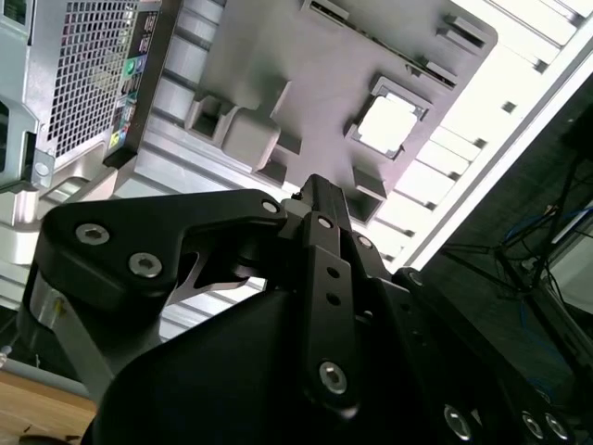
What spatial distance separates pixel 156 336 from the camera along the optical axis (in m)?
0.077

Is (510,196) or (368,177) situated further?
(510,196)

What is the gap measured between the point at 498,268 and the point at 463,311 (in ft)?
1.096

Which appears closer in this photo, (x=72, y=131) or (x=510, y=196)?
(x=72, y=131)

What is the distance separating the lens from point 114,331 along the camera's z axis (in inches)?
2.85

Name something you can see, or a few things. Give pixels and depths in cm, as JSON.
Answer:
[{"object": "cpu", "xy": [387, 123], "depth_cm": 33.2}]

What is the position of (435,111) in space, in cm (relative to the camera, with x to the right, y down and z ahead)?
(12.9, -10.0, 33.8)

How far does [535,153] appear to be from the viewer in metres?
1.210

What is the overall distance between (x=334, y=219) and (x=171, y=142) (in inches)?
11.51

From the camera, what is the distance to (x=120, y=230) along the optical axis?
0.081 m

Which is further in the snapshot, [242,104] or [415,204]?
[415,204]

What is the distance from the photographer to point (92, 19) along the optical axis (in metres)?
0.218

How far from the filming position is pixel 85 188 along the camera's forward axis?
29.8cm

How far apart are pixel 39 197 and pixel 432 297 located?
0.830 feet

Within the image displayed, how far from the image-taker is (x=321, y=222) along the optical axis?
0.409ft

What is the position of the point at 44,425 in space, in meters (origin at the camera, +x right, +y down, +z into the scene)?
(-0.605, 0.498, 0.877)

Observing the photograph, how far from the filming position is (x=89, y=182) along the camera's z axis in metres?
0.308

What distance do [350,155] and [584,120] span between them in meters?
1.180
